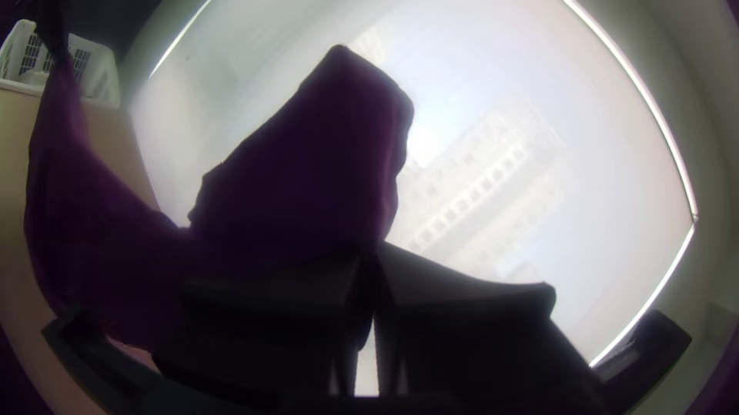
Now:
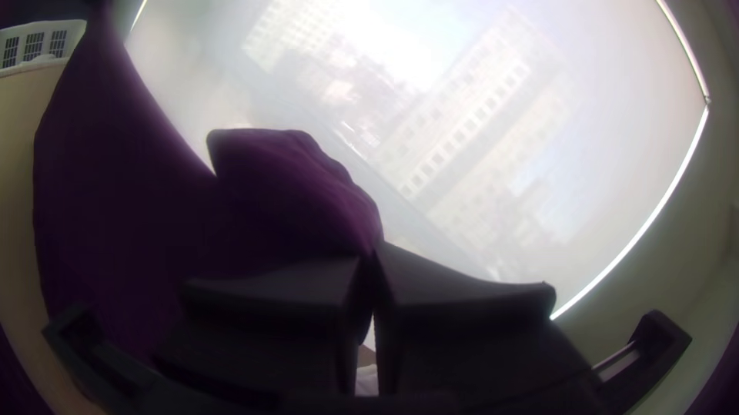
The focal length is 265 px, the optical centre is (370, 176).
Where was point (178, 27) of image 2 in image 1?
[199, 98]
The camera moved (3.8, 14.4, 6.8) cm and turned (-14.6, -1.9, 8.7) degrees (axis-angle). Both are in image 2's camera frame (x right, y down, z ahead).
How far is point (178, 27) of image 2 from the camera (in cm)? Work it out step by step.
Same point in image 1: (199, 98)
Lens distortion: too large to triangulate
Estimated depth ≈ 59.0 cm
